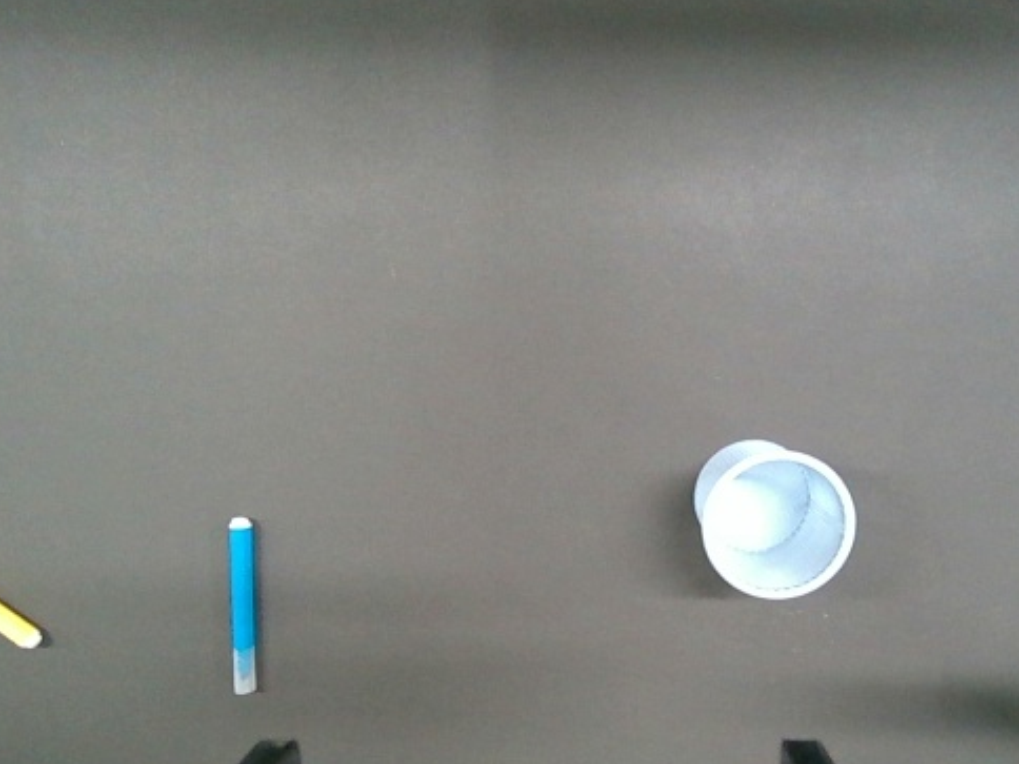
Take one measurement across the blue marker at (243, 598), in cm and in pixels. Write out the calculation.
Actual span ≈ 13.6 cm
Edge pixels: (241, 516), (246, 693)
Span in pixels = √((246 - 241)² + (693 - 516)²) = 177 px
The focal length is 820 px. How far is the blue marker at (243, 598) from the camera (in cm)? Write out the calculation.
Distance = focal length · actual span / span in pixels = 820 · 13.6 / 177 = 63.0 cm
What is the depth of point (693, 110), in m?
0.540
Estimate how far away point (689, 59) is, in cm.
53.5
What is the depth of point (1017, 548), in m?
0.582
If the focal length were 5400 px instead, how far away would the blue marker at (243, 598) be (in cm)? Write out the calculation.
Distance = focal length · actual span / span in pixels = 5400 · 13.6 / 177 = 414.9 cm
